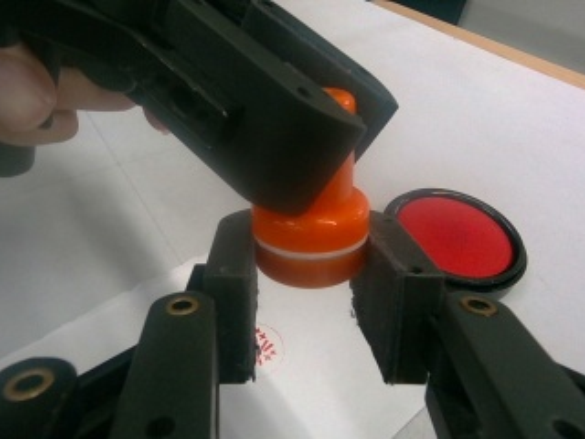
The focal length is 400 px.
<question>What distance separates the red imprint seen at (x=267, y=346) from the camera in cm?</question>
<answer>16.0 cm.</answer>
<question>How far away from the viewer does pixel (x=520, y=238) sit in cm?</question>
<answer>19.9 cm.</answer>
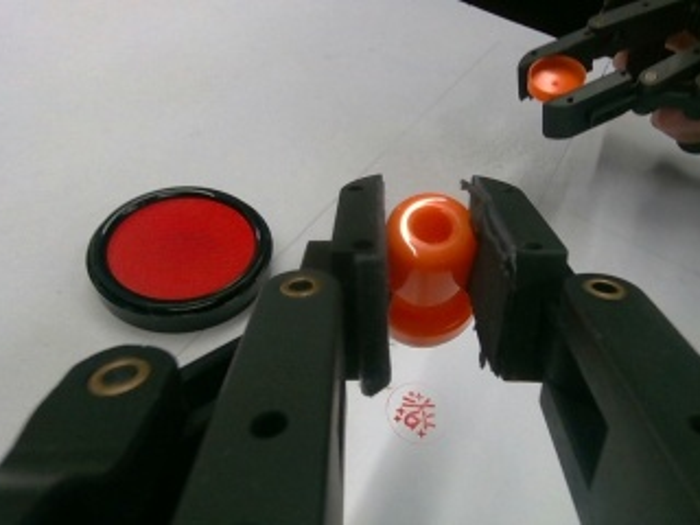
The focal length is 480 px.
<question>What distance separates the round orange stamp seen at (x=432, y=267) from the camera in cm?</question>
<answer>8.0 cm.</answer>
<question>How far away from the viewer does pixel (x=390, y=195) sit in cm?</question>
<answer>25.2 cm.</answer>
